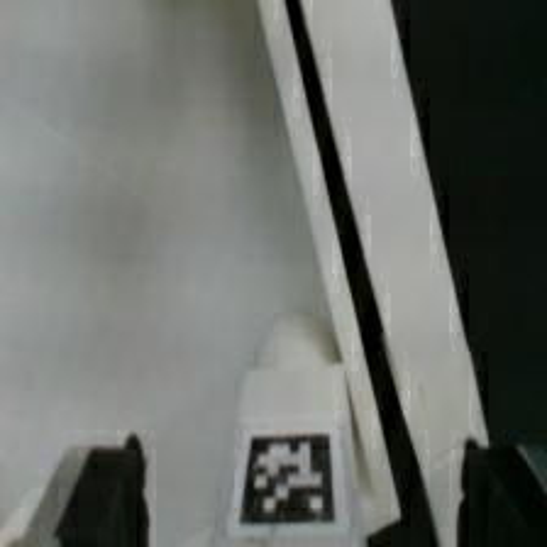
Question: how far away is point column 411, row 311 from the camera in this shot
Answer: about 114mm

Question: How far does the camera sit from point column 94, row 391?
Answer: about 155mm

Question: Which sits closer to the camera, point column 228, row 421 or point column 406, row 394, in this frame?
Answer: point column 406, row 394

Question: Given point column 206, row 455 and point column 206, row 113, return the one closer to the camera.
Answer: point column 206, row 113

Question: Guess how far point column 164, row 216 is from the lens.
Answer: about 141mm

